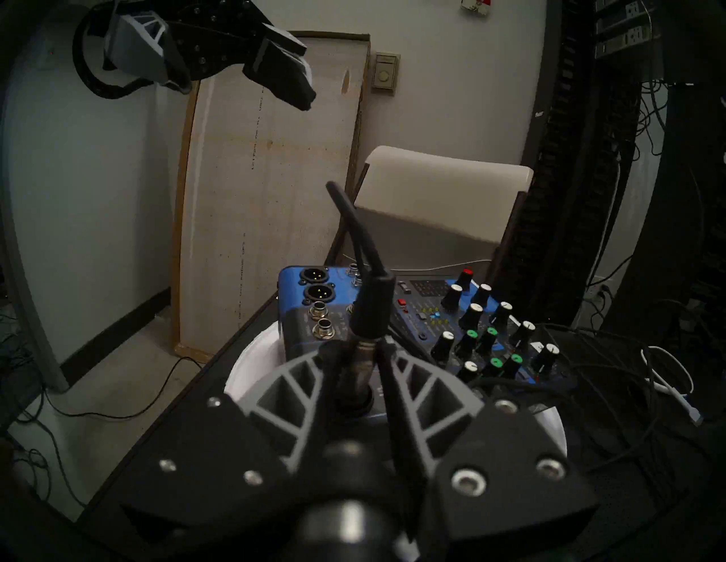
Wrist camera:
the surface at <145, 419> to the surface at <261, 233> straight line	74.0 cm
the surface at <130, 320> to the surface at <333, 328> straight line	134.1 cm
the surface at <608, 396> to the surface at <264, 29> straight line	41.9 cm
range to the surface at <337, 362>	10.3 cm
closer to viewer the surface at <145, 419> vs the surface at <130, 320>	The surface at <145, 419>
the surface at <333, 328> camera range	16.3 cm
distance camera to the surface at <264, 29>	16.4 cm
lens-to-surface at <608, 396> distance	21.4 cm
